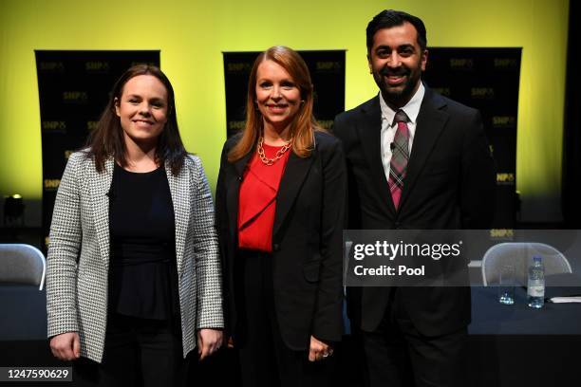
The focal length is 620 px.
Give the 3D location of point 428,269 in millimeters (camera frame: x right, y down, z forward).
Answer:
(449, 248, 2014)

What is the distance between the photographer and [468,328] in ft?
7.89

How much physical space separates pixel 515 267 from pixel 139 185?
2336 mm

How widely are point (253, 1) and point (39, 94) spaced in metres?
2.42

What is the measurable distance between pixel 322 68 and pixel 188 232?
14.6 ft

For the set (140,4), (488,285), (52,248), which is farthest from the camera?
(140,4)

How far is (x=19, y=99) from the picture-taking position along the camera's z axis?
688cm

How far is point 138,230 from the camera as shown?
1.83 meters

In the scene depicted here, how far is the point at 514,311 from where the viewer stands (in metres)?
2.66

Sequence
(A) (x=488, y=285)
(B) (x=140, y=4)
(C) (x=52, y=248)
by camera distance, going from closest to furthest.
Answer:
(C) (x=52, y=248), (A) (x=488, y=285), (B) (x=140, y=4)

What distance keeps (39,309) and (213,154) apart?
14.3 feet

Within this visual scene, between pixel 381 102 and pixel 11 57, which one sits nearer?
pixel 381 102

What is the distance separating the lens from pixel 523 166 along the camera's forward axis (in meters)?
7.08

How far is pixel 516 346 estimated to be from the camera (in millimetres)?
2344

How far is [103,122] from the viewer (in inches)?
76.6

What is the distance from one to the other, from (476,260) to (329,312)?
5000mm

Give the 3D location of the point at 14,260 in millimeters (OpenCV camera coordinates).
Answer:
(-1551, 377, 3488)

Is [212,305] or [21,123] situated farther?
[21,123]

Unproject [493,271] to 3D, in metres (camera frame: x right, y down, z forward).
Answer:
(1.13, 0.44, 3.47)

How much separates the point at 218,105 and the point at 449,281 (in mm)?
5241

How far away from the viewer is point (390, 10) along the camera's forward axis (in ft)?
6.48

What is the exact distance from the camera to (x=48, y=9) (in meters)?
6.72
